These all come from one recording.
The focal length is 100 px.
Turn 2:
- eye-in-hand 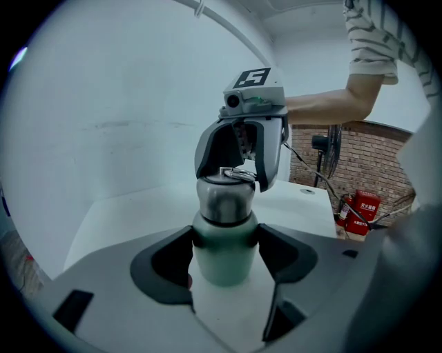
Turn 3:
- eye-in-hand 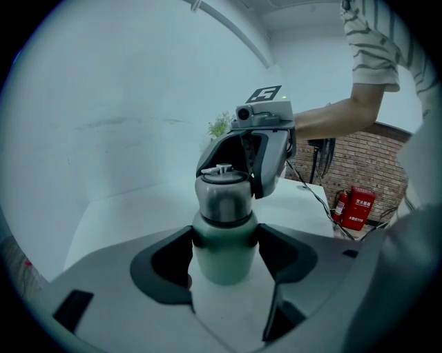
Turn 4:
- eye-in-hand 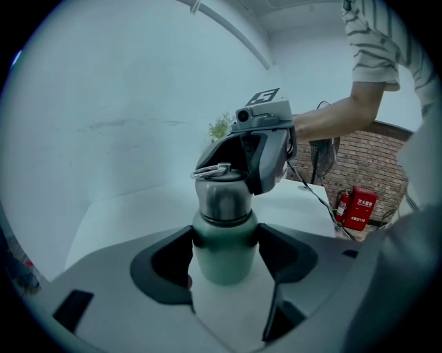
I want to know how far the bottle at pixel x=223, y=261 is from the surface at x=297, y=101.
1.759 meters

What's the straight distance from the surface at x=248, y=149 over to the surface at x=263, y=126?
0.040 meters

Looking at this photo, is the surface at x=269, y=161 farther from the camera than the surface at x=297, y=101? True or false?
false

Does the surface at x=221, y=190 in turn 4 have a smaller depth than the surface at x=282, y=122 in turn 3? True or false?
true

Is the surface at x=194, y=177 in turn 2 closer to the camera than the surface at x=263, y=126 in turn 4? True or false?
false

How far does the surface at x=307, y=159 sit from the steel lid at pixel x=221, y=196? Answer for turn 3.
2.292 meters

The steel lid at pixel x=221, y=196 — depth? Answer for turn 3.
0.081 meters

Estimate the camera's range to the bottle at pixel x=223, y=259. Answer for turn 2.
0.089 meters

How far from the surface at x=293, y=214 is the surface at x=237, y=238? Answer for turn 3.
0.247 meters

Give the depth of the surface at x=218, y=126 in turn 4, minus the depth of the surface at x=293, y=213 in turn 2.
0.197 meters

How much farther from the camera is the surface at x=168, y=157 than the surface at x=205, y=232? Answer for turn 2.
0.347 meters

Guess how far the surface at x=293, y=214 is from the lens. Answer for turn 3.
0.246 meters

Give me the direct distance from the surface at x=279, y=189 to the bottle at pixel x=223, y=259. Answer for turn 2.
0.426 meters

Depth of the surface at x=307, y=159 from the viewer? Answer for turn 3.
1.659 meters

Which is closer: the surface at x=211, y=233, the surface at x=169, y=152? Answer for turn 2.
the surface at x=211, y=233

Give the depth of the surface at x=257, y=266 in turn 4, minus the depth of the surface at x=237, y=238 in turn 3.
0.039 meters

